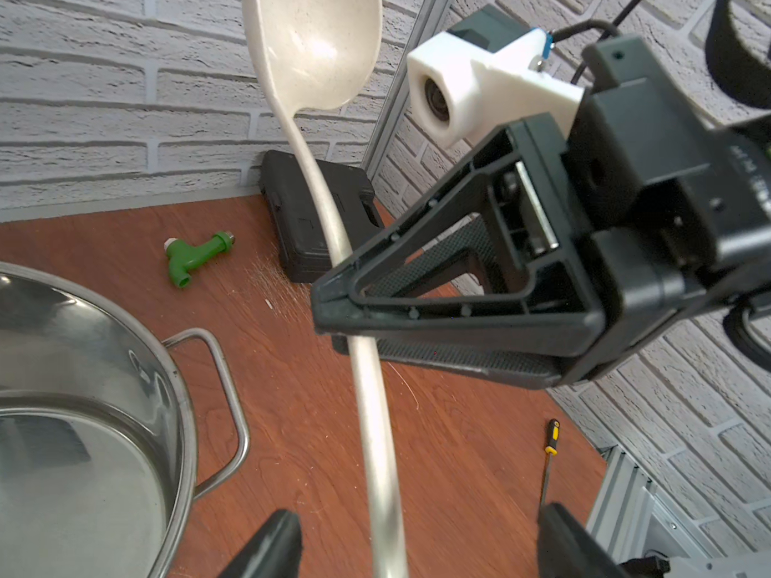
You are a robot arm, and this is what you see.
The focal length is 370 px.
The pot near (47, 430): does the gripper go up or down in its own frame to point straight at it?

Move the gripper down.

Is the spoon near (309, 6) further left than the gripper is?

Yes

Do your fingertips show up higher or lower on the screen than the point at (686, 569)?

In the 2D image, the fingertips appear higher than the point at (686, 569).

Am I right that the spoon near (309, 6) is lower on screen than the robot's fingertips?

No.

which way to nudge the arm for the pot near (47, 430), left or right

Left, as far as I can tell.

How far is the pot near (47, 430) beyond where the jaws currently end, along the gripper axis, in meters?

Roughly 0.171 meters.

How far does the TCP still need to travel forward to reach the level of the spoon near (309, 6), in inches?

About 6.1 inches, forward only.

